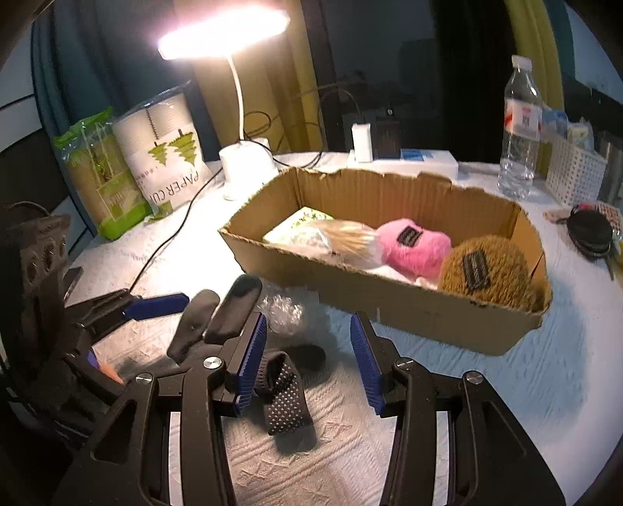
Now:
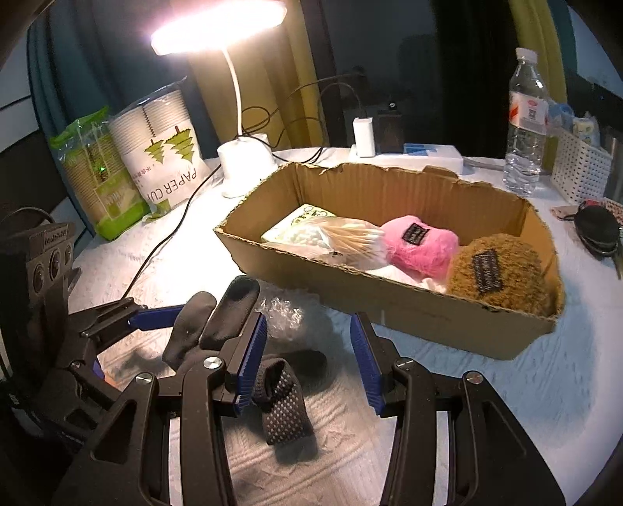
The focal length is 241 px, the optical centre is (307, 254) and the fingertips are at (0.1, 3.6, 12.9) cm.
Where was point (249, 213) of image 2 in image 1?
[252, 216]
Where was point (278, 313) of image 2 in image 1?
[279, 309]
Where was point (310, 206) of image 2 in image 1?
[310, 209]
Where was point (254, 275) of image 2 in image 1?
[256, 274]
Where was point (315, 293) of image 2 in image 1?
[314, 291]
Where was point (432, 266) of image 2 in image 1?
[425, 266]
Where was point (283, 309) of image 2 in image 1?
[284, 305]
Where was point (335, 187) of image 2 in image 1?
[335, 192]
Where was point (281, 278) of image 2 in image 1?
[283, 277]
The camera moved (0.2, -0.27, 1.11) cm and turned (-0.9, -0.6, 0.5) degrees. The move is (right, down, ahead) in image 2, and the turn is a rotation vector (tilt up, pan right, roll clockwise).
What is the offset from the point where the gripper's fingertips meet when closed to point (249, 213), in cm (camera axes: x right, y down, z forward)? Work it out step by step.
Same point in image 1: (252, 216)
Lens distortion: small
Without the rotation = (252, 216) rotated by (0.9, 0.6, -0.5) degrees = (254, 213)
Disparity in x = 254 − 249 = 5 px, too small to triangulate
Depth ≈ 22.7 cm
Right of the camera ≈ -5.7 cm
Down from the camera ≈ -4.0 cm
From the fingertips = (right, down, depth) − fingertips = (-5.7, -4.0, 22.7) − (0.1, 3.6, 12.9) = (-5.8, -7.6, 9.8) cm
If I closed now, would that point be between the fingertips? no
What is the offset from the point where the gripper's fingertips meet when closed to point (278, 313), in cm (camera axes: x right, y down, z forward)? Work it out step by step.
Same point in image 1: (279, 309)
Lens distortion: small
Without the rotation = (279, 309) rotated by (0.9, 0.6, -0.5) degrees = (282, 305)
Disparity in y = 305 − 313 = -8 px, too small to triangulate
Depth ≈ 15.7 cm
Right of the camera = (x − centre x) × depth ÷ focal length = (278 − 307) × 15.7 ÷ 241 = -1.9 cm
Down from the camera = (y − centre y) × depth ÷ focal length = (313 − 254) × 15.7 ÷ 241 = 3.8 cm
From the fingertips = (right, down, depth) − fingertips = (-1.9, 3.8, 15.7) − (0.1, 3.6, 12.9) = (-2.0, 0.2, 2.8) cm
If I closed now, would that point be between the fingertips? no
